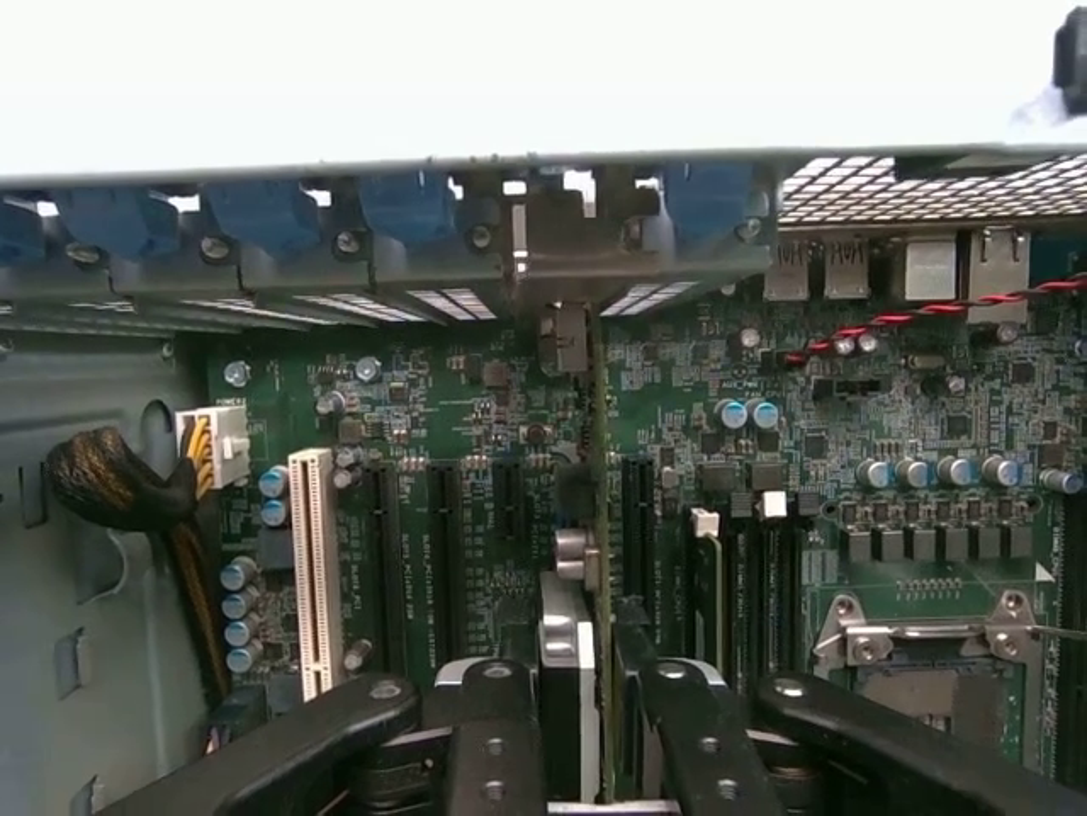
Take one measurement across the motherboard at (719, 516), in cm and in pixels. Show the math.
Real size ~ 27.3 cm
Endpoints: (224, 490), (1063, 535)
Apparent size = sqrt((1063 - 224)**2 + (535 - 490)**2) = 840 px
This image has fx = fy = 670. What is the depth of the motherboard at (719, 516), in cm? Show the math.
Distance from the camera = focal length * real size / apparent size = 670 * 27.3 / 840 = 21.8 cm
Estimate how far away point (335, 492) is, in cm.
21.2
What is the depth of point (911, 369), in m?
0.21
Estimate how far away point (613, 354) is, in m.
0.21
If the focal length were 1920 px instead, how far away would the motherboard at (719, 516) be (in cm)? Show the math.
Distance from the camera = focal length * real size / apparent size = 1920 * 27.3 / 840 = 62.4 cm
